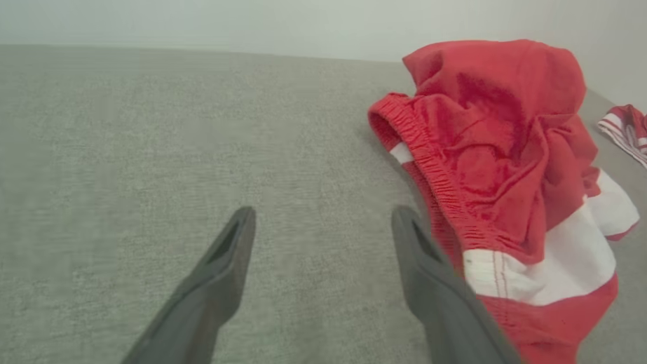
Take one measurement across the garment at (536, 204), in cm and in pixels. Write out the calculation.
Real span ≈ 19.8 cm
Edge pixels: (445, 42), (600, 319)
Span in the image = √((600 − 445)² + (319 − 42)²) = 317 px
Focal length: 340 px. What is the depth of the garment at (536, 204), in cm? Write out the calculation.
Depth = focal length × real span ÷ span in the image = 340 × 19.8 ÷ 317 = 21.2 cm
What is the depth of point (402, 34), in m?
0.577
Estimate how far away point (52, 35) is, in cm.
42.6
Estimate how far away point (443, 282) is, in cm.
7.8
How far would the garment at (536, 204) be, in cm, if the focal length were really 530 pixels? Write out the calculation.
Depth = focal length × real span ÷ span in the image = 530 × 19.8 ÷ 317 = 33.1 cm
